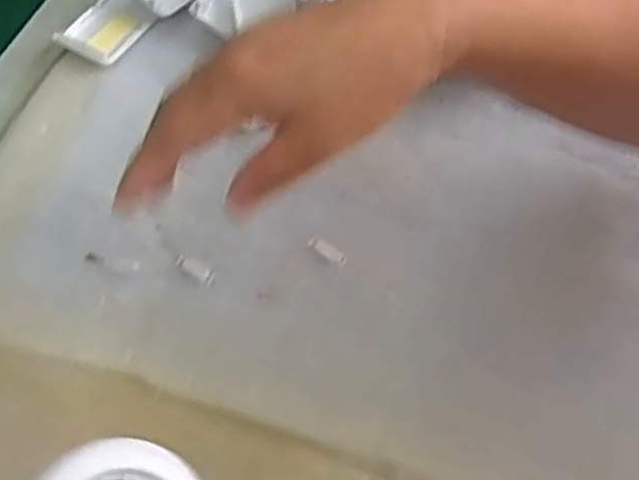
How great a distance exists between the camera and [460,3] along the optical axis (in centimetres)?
28.8

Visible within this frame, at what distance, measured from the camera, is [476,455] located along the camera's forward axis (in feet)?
1.133

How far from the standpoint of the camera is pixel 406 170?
1.392ft

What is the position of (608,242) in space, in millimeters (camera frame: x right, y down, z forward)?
(148, 0, 397)

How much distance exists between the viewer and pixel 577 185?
417 millimetres

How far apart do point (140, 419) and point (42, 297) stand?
8.3cm

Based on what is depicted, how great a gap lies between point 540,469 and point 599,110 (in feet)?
0.507

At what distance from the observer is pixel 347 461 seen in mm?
348

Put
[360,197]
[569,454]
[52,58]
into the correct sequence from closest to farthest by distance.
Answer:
[569,454] → [360,197] → [52,58]

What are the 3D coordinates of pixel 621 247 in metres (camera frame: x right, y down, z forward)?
(0.153, 0.003, 0.394)

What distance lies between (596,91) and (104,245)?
25.5 centimetres

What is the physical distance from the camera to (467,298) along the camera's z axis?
38.5 centimetres

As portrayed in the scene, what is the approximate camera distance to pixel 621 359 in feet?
1.196

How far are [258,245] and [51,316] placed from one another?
107 millimetres

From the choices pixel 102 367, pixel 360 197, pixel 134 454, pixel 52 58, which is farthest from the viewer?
pixel 52 58

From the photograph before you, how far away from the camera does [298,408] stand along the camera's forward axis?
361 mm

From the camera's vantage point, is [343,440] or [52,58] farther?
[52,58]

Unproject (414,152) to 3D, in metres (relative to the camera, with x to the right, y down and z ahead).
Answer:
(0.054, -0.050, 0.429)

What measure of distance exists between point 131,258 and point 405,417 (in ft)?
0.526

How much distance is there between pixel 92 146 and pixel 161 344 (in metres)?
0.134

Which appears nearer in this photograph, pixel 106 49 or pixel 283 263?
pixel 283 263

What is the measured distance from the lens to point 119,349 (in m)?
0.379

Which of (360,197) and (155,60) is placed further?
(155,60)
